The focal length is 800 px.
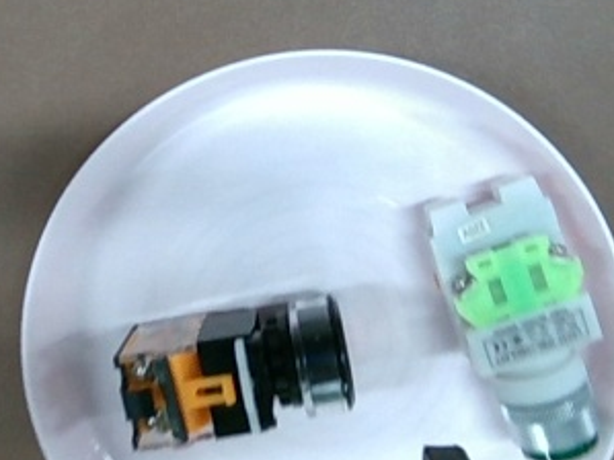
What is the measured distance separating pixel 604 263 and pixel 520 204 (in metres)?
0.03

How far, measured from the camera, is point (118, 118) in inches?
9.70

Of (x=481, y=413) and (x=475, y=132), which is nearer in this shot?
(x=475, y=132)

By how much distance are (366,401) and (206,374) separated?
61mm

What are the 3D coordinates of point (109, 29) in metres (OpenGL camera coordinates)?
(-0.062, 0.063, -0.241)

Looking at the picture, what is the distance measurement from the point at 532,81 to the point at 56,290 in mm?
160

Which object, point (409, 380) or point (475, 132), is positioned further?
point (409, 380)

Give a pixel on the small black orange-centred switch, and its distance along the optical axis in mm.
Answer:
(233, 374), 226 mm

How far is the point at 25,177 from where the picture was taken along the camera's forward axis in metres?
0.25

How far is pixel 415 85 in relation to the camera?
0.23 meters

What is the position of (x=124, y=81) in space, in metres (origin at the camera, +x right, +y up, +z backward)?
(-0.058, 0.047, -0.244)

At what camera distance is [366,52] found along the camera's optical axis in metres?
0.24

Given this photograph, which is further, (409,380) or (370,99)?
(409,380)

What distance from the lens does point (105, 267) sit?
0.25m

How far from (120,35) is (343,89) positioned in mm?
72

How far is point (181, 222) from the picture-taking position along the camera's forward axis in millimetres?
250

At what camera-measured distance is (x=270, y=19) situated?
0.24 meters

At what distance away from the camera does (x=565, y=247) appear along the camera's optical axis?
0.23 m
